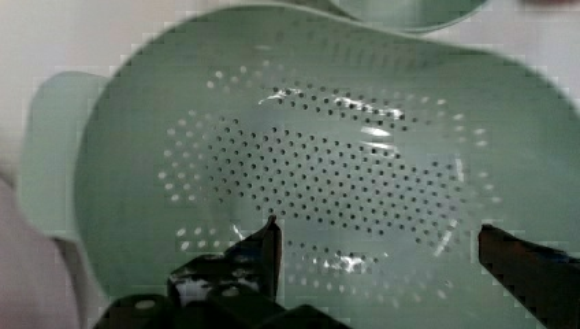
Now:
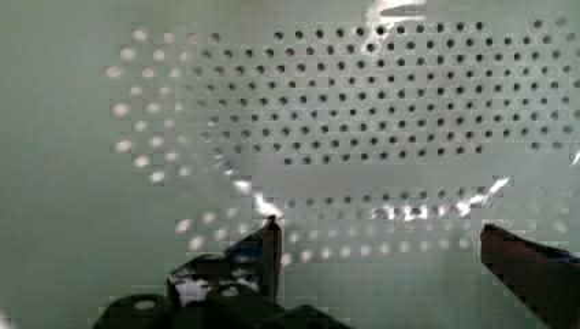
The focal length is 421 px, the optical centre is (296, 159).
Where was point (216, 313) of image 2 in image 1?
on the gripper
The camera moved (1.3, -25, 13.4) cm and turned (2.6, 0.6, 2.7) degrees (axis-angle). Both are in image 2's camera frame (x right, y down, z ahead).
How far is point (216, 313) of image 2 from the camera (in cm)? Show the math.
Same point in image 1: it moves with the camera, so can't triangulate
Depth ≈ 9.8 cm
